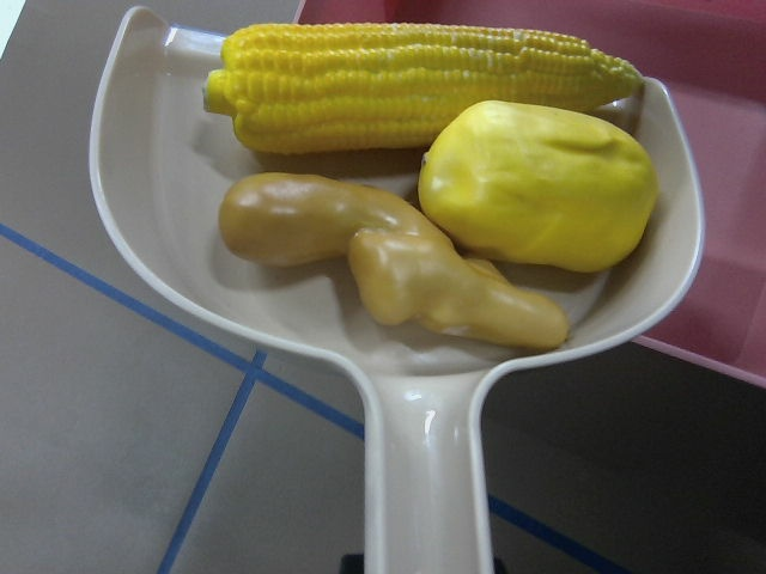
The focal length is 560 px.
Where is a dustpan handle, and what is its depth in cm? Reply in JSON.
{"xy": [425, 477], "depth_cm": 15.0}
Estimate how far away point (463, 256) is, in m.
0.214
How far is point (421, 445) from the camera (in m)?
0.154
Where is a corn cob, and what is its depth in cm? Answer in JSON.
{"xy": [420, 83], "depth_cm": 21.7}
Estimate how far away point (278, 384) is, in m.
0.463
